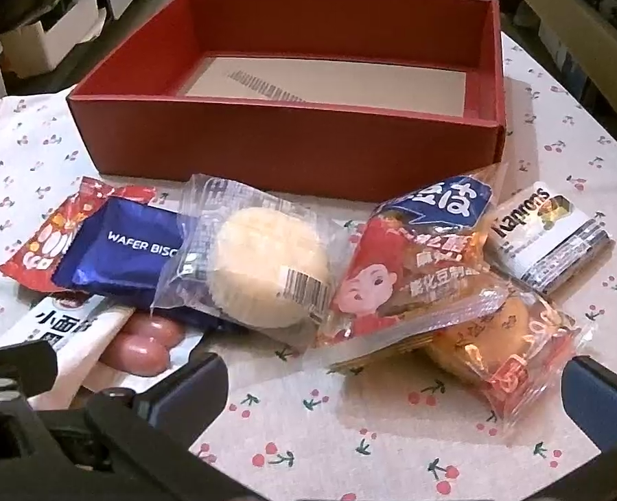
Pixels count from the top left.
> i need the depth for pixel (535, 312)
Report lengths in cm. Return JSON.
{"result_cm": 21.3}
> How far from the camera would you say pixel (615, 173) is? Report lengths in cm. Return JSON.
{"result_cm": 31.1}
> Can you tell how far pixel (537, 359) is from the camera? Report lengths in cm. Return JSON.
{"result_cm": 20.5}
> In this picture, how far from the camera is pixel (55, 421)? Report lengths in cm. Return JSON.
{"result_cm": 8.2}
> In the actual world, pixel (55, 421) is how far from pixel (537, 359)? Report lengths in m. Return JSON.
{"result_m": 0.193}
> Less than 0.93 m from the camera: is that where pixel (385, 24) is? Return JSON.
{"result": true}
